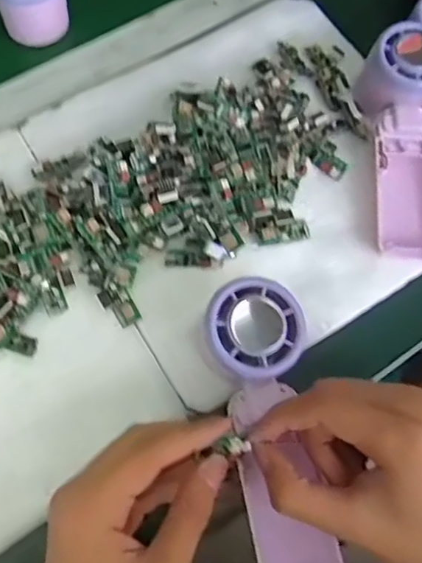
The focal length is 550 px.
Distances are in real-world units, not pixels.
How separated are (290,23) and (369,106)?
0.330 feet

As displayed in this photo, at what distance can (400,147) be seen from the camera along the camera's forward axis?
39.8cm

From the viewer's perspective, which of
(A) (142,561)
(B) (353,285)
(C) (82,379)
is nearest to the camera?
(A) (142,561)

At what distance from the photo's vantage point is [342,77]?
1.411 ft

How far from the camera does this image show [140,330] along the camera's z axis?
364 mm

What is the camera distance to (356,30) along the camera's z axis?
442 mm

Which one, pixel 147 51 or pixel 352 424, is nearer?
pixel 352 424

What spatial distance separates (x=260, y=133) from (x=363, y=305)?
140 mm

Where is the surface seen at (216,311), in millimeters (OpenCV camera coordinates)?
(3, 16, 316)

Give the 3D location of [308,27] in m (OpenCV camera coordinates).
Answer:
(0.081, -0.209, 0.441)

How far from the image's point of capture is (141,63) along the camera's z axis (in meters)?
0.43

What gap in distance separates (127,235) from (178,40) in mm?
192

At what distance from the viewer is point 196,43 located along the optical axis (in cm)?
43.5

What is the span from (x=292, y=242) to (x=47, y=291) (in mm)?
169

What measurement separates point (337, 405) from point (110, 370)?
0.465 ft

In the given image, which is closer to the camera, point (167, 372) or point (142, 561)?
point (142, 561)

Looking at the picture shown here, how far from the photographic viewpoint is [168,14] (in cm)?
45.4

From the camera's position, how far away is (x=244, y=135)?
37.5cm

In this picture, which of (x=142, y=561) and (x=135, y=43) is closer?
(x=142, y=561)

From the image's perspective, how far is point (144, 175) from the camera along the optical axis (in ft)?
1.17

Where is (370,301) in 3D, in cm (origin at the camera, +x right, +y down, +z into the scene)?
(10.6, 1.1, 39.0)

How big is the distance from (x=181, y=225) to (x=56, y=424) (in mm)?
146

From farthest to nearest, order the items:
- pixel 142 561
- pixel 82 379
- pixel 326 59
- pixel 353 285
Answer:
pixel 326 59 > pixel 353 285 > pixel 82 379 > pixel 142 561
